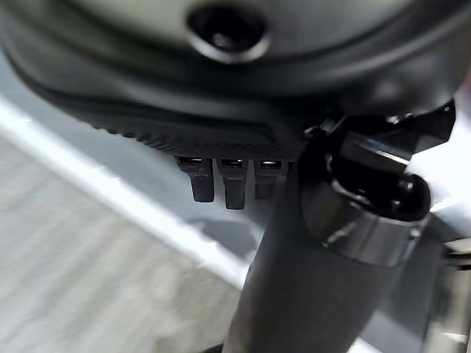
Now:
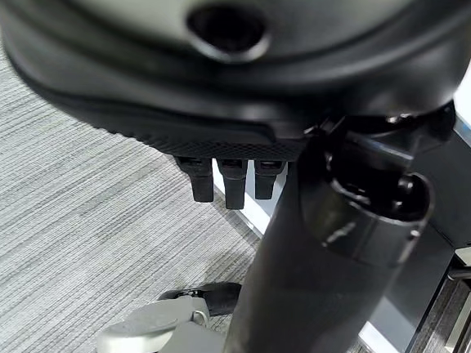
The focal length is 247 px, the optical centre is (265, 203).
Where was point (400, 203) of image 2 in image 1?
on the gripper
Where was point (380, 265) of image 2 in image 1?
on the gripper
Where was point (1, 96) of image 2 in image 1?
out of view
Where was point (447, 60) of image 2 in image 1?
on the gripper
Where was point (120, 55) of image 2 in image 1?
on the gripper
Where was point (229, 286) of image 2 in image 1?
hidden
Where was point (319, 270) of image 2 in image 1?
on the gripper
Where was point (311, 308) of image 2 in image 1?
on the gripper
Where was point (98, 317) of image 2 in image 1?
out of view
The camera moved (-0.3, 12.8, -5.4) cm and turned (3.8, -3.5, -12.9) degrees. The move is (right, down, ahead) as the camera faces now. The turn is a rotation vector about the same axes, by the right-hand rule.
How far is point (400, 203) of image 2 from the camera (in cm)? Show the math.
Match in image 1: it moves with the camera, so can't triangulate
Depth ≈ 6.4 cm
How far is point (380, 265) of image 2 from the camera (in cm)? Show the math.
Match in image 1: it moves with the camera, so can't triangulate
Depth ≈ 6.3 cm
